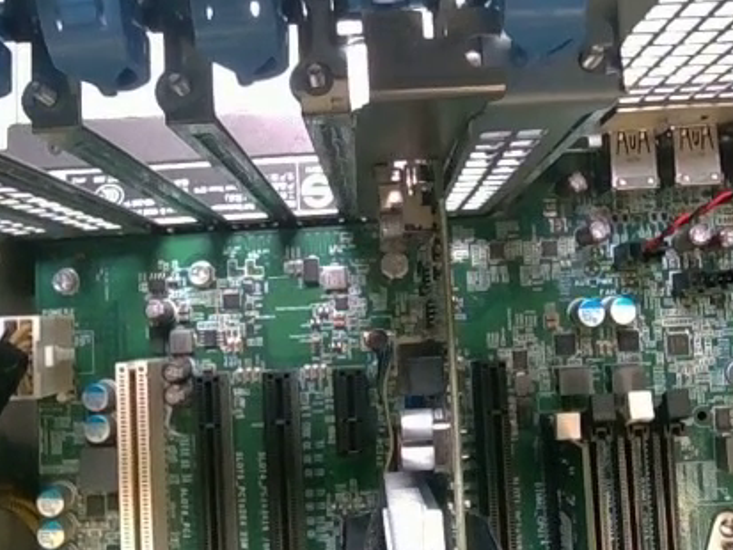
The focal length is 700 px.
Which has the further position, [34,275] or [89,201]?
[34,275]

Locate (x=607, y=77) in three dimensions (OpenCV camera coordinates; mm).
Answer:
(36, -29, 103)

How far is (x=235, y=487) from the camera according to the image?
0.678 feet

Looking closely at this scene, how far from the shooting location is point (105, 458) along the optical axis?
205 millimetres

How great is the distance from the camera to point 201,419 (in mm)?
205

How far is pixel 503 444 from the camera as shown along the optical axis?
8.00 inches

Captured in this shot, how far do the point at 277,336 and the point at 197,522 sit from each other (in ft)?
0.198

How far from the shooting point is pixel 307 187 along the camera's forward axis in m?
0.212

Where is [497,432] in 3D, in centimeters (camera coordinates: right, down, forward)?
(3.8, 4.6, 20.3)

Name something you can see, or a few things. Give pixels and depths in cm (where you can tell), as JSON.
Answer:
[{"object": "gpu", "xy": [421, 426]}, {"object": "blue retention clips", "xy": [229, 7], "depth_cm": 9.0}]

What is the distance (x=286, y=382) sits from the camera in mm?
206

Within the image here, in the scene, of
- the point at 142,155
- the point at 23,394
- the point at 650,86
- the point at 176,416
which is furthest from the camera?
the point at 176,416

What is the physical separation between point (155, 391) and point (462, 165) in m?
0.115

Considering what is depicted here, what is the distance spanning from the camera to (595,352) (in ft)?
0.686

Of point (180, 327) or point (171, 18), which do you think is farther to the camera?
point (180, 327)

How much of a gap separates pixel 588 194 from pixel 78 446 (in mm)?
171

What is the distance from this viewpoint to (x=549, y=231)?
0.212 meters
